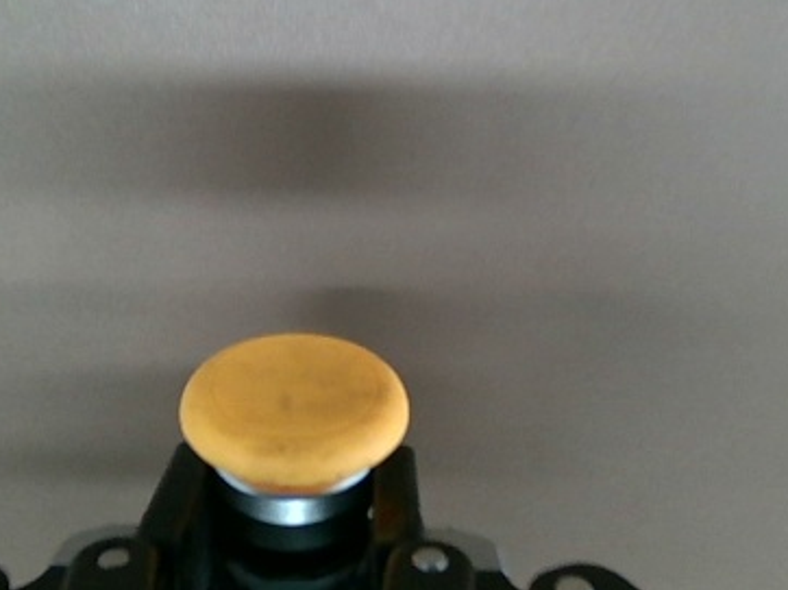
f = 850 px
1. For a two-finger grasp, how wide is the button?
The width across the button works out to 3.8 cm.
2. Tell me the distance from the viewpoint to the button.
The distance from the camera to the button comes out to 13.9 cm.
